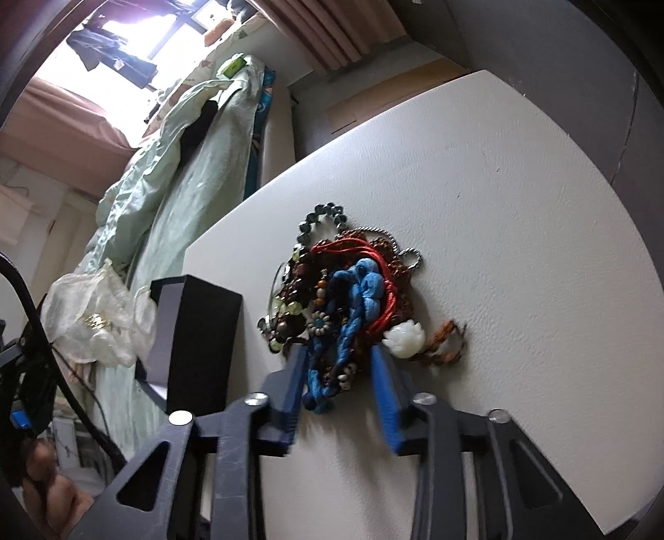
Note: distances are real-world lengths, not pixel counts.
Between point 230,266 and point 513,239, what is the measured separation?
0.798ft

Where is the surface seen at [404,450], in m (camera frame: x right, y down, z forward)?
(0.020, 0.048, 0.061)

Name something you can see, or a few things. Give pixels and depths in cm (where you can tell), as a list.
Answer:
- black cable (67, 391)
- bag (96, 320)
- box (199, 332): 18.0 cm
- white table (518, 249): 10.9 cm

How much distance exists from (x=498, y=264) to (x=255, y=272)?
7.40 inches

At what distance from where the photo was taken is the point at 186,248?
13.90 inches

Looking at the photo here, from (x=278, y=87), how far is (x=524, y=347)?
57.43 inches

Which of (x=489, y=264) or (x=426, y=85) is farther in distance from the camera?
(x=426, y=85)

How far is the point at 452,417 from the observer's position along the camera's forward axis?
6.4 centimetres

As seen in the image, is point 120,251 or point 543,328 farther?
point 120,251

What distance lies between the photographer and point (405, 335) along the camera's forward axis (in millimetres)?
110

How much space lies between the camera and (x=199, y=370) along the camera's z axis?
176mm

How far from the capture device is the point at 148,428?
27.8 centimetres

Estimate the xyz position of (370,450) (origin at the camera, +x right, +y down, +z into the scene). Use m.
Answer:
(0.019, 0.092, 0.121)

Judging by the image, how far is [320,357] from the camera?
128mm

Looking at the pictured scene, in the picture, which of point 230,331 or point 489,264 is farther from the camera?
point 230,331

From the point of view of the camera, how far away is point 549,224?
9.9cm

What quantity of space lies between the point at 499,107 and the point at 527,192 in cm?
8.5

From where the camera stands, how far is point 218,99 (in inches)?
23.84
